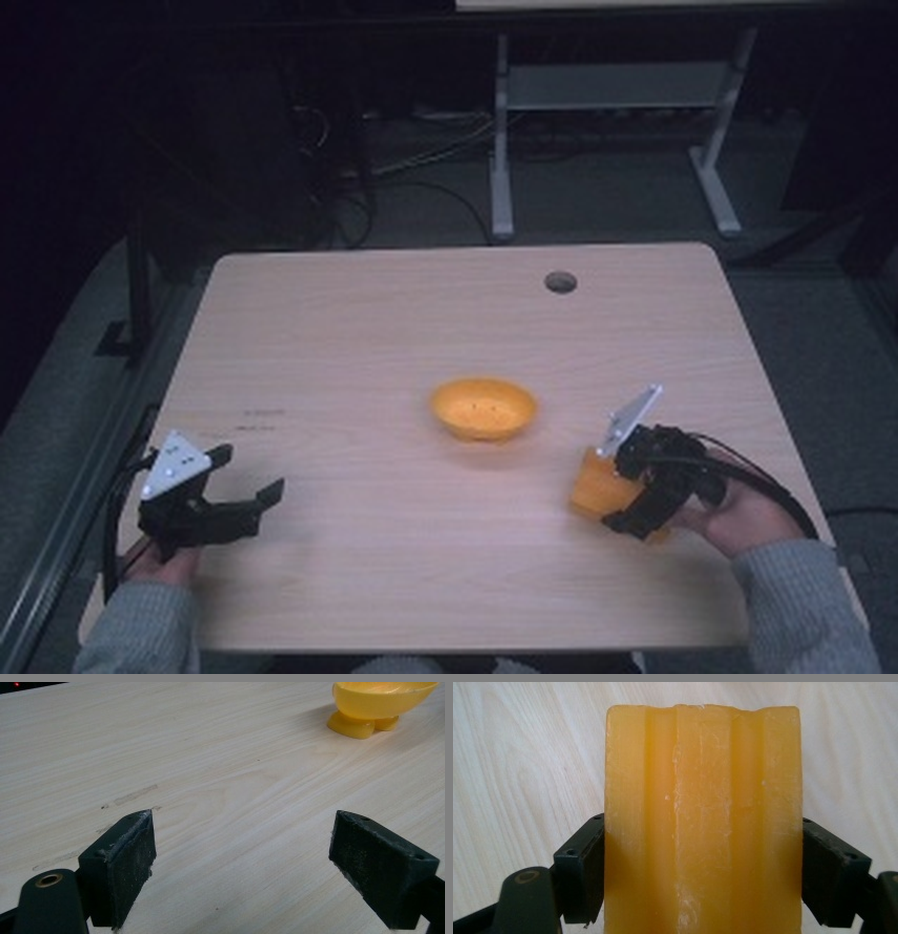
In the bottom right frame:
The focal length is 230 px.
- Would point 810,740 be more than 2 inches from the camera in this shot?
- yep
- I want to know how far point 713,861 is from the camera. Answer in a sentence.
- That's 3.0 inches.
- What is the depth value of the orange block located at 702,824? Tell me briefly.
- 3.0 inches or so.
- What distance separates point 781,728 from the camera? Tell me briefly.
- Estimated at 3.0 inches.
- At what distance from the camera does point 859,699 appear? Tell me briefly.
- About 5.6 inches.
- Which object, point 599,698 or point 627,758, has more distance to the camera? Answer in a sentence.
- Point 599,698 lies farther out.
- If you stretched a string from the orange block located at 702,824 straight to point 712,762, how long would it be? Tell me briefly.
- Straight line: 0.8 inches.
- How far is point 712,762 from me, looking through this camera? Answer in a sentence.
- It's 3.0 inches away.
